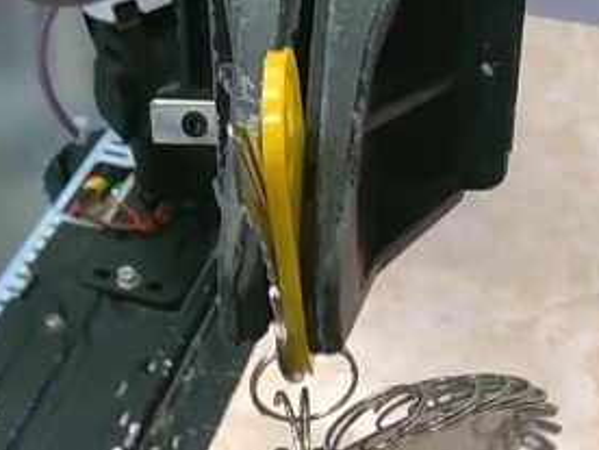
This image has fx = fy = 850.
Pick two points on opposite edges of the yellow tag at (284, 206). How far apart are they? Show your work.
Physical span ≈ 4.1 cm
Opposite edges: (280, 50), (289, 368)
Span in the image = √((289 - 280)² + (368 - 50)²) = 318 px
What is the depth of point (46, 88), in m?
0.581
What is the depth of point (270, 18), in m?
0.123
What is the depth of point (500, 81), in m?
0.169
